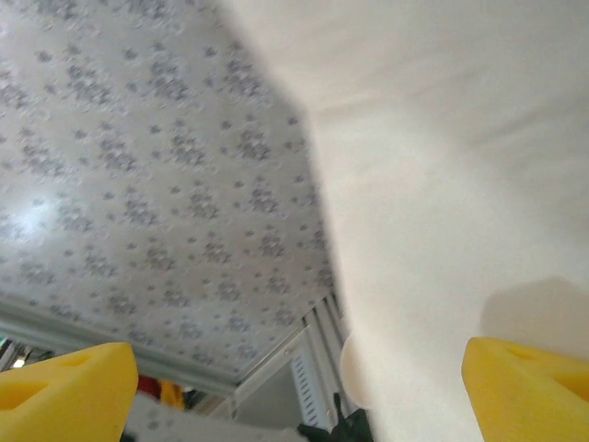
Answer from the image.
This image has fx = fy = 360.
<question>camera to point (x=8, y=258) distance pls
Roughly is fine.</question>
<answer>Looks like 20 in.</answer>
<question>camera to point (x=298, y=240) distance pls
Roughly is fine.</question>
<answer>Looks like 23 in.</answer>
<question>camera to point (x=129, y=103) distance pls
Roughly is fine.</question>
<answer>Looks like 17 in.</answer>
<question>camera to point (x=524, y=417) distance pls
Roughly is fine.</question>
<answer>Looks like 3 in.</answer>
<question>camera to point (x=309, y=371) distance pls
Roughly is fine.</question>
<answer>Looks like 24 in.</answer>
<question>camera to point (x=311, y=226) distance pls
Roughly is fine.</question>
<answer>Looks like 23 in.</answer>
